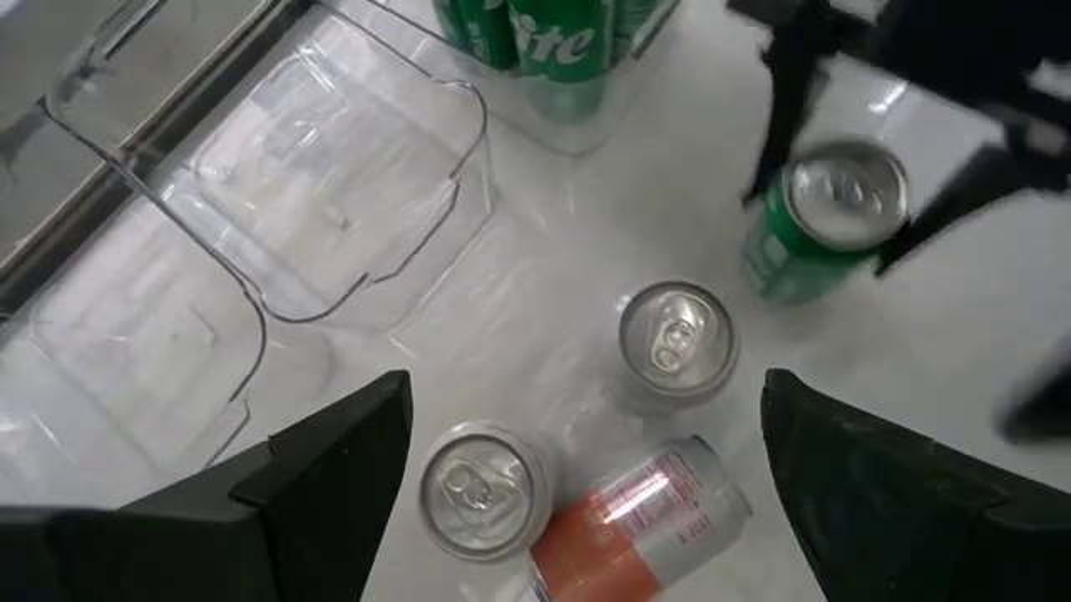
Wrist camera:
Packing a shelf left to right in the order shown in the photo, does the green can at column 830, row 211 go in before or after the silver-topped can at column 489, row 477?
after
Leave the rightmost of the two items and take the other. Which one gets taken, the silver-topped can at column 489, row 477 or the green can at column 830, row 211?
the silver-topped can
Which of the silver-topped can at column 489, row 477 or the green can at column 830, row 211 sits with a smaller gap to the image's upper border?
the green can
